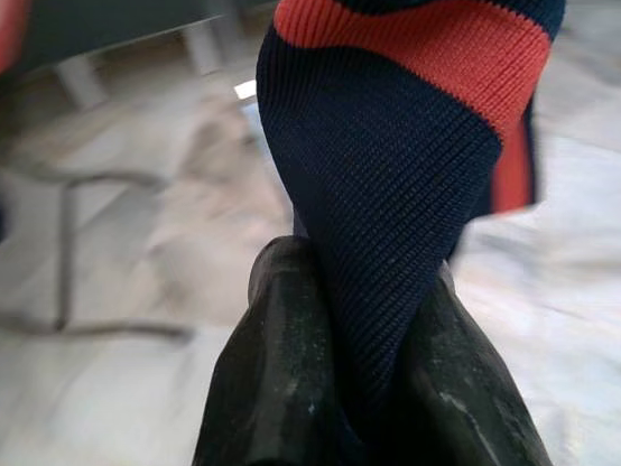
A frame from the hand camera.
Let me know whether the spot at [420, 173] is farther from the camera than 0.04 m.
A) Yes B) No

A

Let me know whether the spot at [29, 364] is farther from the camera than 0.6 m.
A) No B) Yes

B

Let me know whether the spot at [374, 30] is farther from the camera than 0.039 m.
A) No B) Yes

B

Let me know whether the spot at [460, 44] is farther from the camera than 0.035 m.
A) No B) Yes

B

